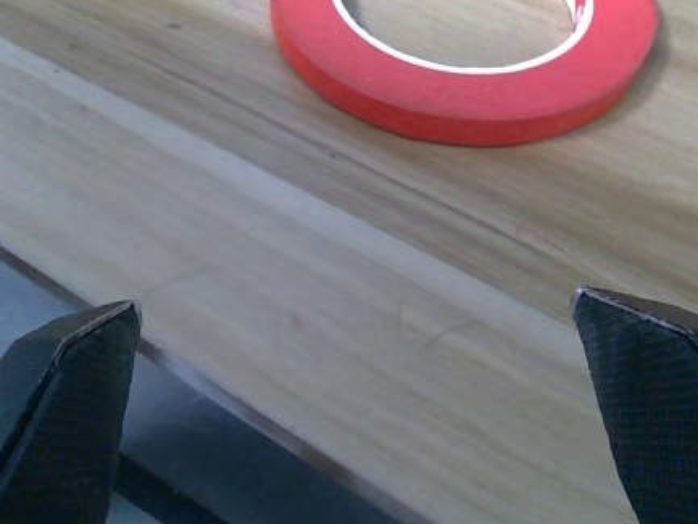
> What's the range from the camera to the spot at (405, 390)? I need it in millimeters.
139
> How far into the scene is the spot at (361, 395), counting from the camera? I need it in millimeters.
138
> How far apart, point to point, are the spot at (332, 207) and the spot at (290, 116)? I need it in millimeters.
34
